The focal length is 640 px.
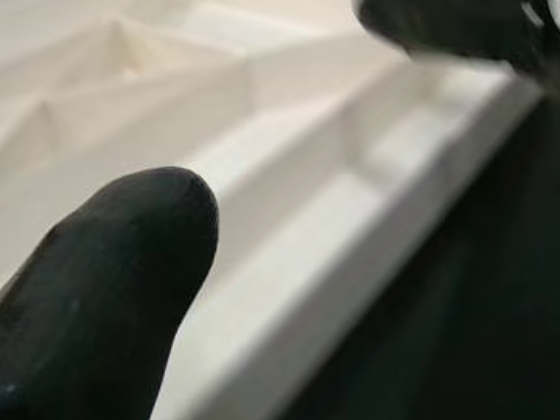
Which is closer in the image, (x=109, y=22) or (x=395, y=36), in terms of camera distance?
(x=395, y=36)

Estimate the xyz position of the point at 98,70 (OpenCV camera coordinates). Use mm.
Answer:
(-94, -73, 338)

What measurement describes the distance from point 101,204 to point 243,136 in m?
0.199

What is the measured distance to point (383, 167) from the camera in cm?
23.0

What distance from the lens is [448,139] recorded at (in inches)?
9.22

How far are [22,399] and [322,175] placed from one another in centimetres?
17.7

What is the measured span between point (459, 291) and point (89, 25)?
0.271 metres

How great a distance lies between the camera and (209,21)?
40.2 centimetres

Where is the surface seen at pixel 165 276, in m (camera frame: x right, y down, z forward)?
(-0.014, 0.008, 0.083)

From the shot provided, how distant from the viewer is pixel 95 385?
68 millimetres

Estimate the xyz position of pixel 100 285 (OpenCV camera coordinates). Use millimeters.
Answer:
(-19, 8, 70)

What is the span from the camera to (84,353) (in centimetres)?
6.6

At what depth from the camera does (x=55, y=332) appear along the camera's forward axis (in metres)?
0.064

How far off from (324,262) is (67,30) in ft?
0.809

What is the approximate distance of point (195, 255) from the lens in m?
0.093

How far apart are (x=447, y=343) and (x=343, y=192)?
6.3 cm

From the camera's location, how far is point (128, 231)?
77 millimetres

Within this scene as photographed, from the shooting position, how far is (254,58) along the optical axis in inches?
11.64

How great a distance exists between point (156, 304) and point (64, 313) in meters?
0.017
